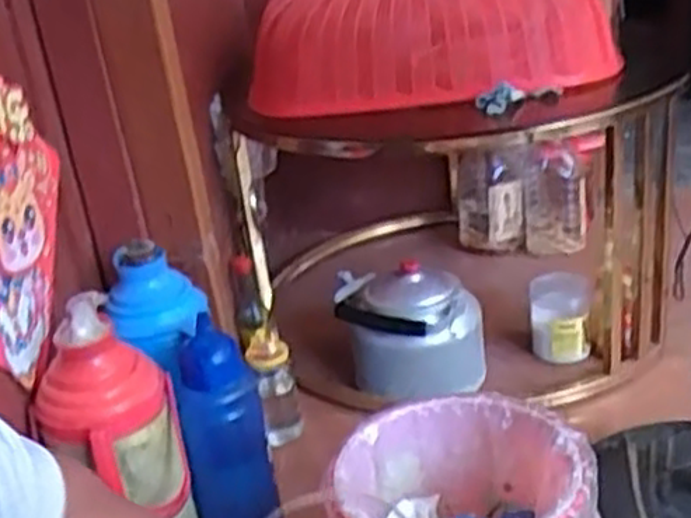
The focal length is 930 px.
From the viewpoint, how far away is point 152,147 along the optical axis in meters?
1.286

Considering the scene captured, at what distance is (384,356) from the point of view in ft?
4.614

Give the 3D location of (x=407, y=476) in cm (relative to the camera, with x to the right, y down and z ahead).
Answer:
(6.7, 23.8, 102.4)

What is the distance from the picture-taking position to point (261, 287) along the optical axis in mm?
1551

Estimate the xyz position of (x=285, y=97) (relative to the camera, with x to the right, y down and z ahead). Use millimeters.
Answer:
(-85, -228, 1314)

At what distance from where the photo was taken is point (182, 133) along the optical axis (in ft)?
4.311

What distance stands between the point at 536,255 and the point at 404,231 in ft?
0.902

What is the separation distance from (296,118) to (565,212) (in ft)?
2.302

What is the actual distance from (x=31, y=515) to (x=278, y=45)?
3.438 ft

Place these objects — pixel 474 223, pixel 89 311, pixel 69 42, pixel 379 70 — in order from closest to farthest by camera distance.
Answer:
pixel 89 311
pixel 69 42
pixel 379 70
pixel 474 223

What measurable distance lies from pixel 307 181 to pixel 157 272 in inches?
33.78

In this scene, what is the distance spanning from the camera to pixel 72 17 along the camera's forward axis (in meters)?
1.177

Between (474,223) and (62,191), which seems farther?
(474,223)

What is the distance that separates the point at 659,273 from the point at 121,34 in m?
0.882

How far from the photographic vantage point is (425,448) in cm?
100.7

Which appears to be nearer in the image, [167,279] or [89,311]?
[89,311]

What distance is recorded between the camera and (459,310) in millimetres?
1380

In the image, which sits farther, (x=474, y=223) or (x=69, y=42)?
(x=474, y=223)

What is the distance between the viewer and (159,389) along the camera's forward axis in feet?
3.506

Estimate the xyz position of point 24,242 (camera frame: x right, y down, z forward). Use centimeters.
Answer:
(-36.6, -1.8, 106.2)

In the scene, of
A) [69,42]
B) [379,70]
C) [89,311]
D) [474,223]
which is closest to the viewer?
[89,311]

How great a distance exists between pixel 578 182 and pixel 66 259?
95.0cm

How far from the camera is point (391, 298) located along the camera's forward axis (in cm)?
141.3
